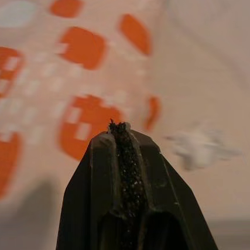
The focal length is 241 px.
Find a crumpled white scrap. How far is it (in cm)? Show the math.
Location: (196, 147)
Edge pixels: (196, 126), (209, 164)
Apparent size = √((209 - 196)² + (164 - 126)²) = 40 px
Real size ≈ 6.2 cm
Distance = focal length · real size / apparent size = 241 · 6.2 / 40 = 37.4 cm
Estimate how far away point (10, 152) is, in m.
0.197
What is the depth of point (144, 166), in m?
0.072
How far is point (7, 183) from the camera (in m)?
0.189
